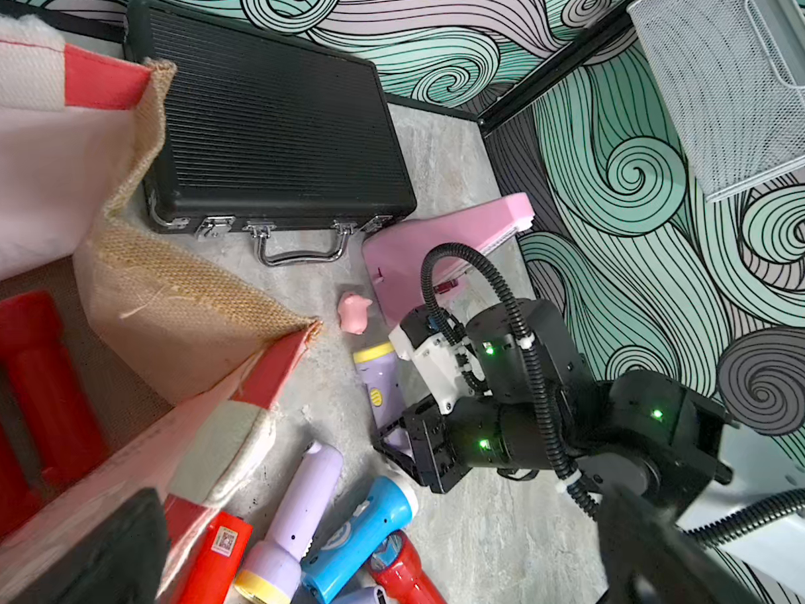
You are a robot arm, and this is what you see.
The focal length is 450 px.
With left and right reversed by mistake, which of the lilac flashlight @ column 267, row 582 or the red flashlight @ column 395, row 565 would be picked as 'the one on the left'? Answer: the red flashlight
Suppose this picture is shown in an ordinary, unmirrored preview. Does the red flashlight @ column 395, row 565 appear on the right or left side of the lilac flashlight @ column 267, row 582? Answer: right
